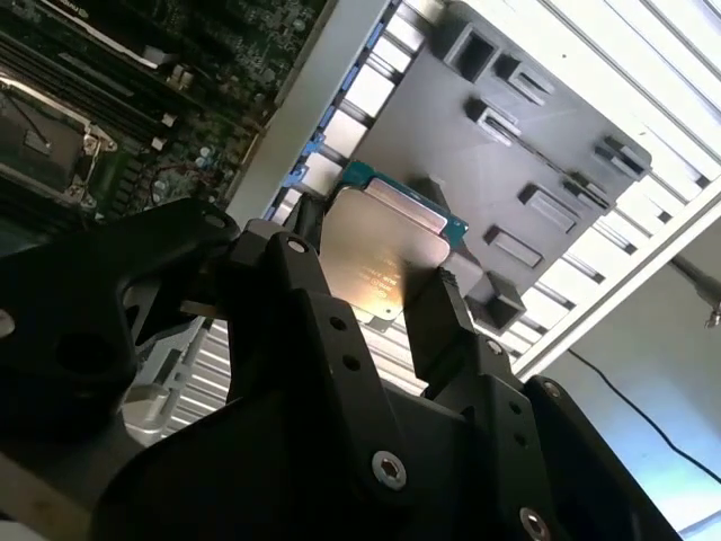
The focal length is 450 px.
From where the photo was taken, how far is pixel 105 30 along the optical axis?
0.794 ft

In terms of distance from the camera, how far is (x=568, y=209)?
1.287ft

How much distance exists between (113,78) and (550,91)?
0.317m

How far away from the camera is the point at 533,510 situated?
6.9 centimetres

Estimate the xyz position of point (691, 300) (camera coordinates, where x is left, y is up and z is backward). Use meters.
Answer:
(-1.129, -0.104, -1.500)

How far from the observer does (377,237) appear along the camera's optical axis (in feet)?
0.465

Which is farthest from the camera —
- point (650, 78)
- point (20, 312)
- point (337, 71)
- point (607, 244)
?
point (607, 244)

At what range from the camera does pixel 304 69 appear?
180mm

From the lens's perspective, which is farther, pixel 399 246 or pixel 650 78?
pixel 650 78

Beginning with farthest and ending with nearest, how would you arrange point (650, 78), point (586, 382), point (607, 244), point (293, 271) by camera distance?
point (586, 382) > point (607, 244) > point (650, 78) > point (293, 271)

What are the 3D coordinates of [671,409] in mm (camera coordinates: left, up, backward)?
(-1277, -572, -1801)

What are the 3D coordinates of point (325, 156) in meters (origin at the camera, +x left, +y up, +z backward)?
(0.029, 0.095, -0.373)

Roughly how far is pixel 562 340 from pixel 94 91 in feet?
1.620

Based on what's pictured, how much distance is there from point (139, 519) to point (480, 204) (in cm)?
37.7

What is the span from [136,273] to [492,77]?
12.97 inches

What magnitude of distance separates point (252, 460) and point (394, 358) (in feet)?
1.444

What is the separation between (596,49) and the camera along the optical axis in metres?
0.339

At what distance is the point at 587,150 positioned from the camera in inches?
14.52

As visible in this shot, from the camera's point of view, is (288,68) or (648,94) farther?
(648,94)

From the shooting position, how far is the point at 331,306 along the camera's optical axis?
0.091 m

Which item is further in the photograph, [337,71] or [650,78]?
[650,78]

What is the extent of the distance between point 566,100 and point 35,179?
428 millimetres

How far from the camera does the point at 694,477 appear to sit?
2.070 meters
